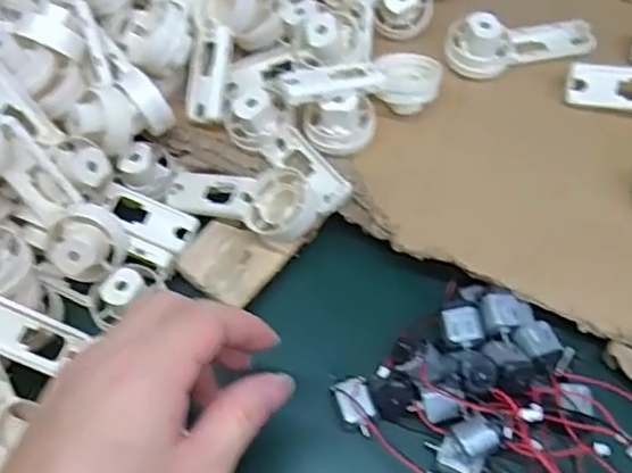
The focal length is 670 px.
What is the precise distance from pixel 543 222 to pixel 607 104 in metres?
0.079

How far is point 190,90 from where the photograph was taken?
1.342 feet

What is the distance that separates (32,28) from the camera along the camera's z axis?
1.232ft

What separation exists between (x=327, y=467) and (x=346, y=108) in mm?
190

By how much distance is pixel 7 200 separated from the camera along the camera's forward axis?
14.73 inches

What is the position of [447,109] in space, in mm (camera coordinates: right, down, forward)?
(83, -80, 426)

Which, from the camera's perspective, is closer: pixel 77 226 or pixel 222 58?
pixel 77 226

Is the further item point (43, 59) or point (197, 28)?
point (197, 28)

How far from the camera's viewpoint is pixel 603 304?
0.402m

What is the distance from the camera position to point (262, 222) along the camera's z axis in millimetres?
365

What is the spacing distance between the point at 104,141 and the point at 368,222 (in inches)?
6.11

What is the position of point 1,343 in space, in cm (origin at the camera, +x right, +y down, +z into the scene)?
(-15.1, 5.2, 32.3)

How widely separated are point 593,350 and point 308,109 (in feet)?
0.659

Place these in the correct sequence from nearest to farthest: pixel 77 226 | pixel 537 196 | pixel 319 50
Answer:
1. pixel 77 226
2. pixel 319 50
3. pixel 537 196

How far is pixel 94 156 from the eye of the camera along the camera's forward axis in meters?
0.366

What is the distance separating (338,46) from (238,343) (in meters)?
0.193

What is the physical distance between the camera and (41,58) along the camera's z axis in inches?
14.58

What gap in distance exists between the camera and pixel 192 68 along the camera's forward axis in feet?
1.350

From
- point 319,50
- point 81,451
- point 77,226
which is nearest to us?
point 81,451

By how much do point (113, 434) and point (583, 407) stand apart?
0.724ft

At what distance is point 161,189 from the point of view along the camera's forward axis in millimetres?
397

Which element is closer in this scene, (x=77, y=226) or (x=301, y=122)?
(x=77, y=226)

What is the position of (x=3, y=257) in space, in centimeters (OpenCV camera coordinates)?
(-15.3, 1.0, 33.0)
